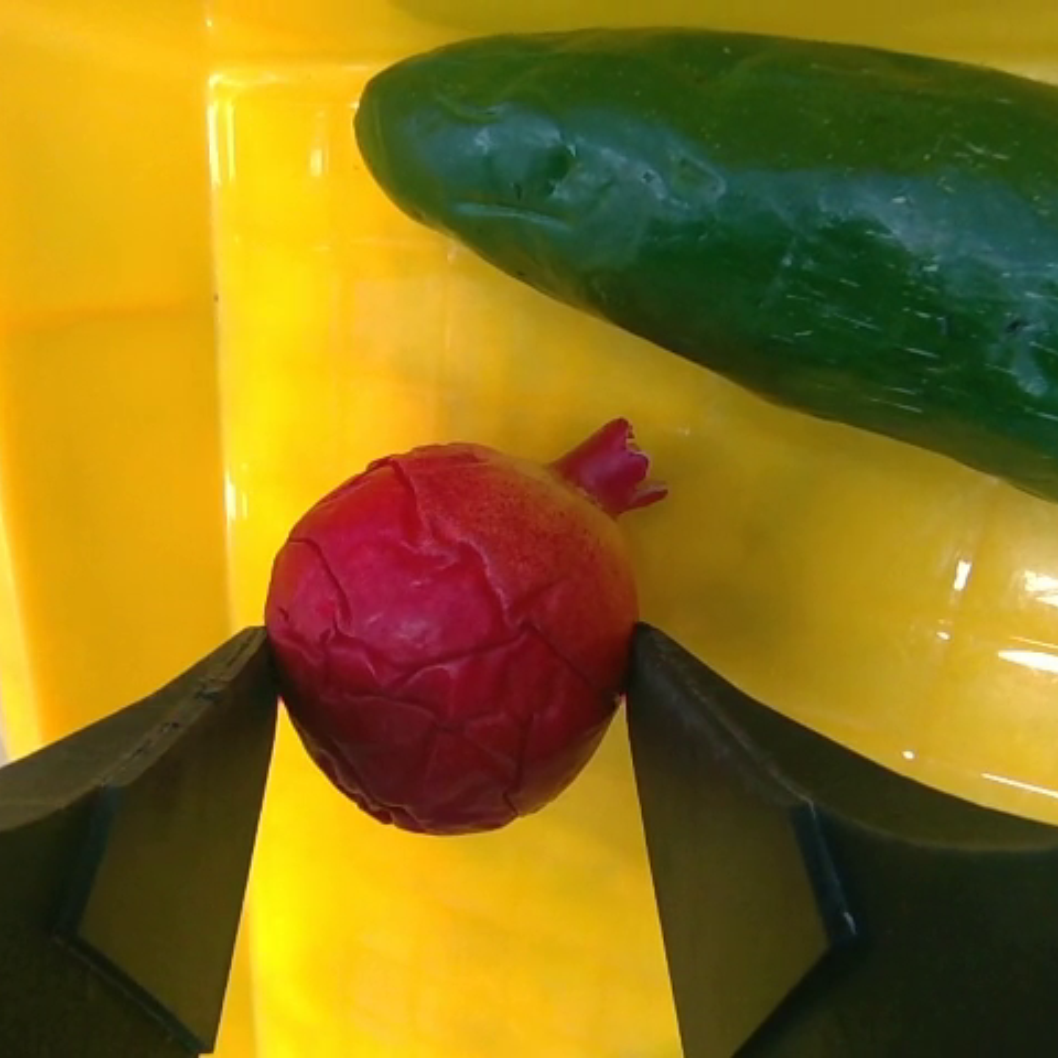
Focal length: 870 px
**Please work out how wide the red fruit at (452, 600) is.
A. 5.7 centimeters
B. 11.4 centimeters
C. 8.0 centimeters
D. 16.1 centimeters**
A. 5.7 centimeters

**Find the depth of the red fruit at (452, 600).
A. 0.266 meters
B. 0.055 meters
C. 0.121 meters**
C. 0.121 meters

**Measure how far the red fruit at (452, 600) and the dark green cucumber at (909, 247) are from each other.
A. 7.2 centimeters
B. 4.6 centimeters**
A. 7.2 centimeters

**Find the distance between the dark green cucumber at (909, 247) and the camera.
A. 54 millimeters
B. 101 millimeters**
B. 101 millimeters

